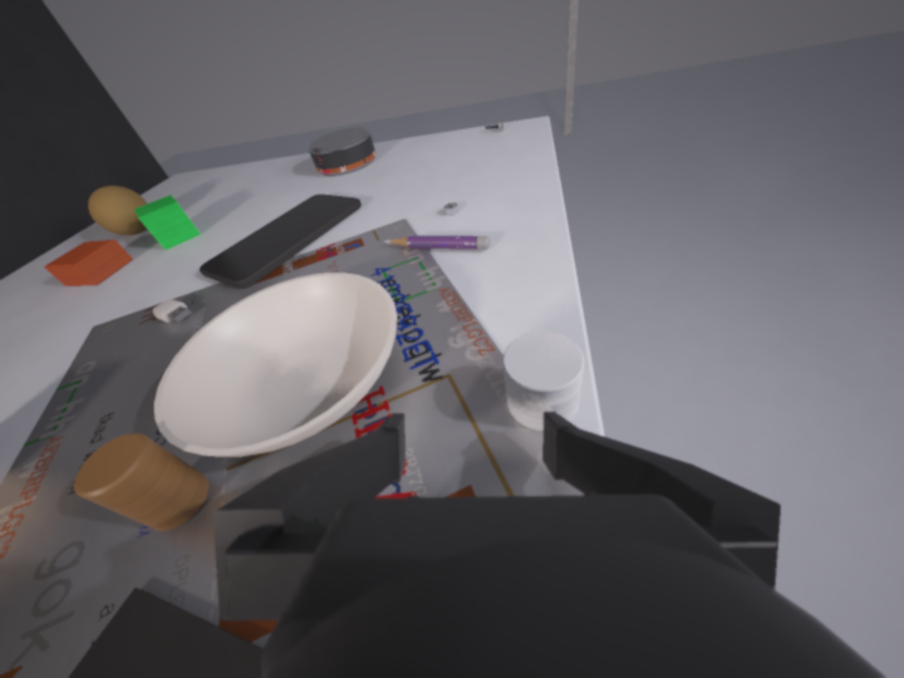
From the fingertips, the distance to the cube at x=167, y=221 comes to 0.432 meters.
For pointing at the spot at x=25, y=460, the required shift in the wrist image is down.
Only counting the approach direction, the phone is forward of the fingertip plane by 0.208 meters.
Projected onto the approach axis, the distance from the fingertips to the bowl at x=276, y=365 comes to 0.079 meters.
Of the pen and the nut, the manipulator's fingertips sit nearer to the pen.
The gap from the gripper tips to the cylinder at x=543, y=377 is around 0.038 meters.
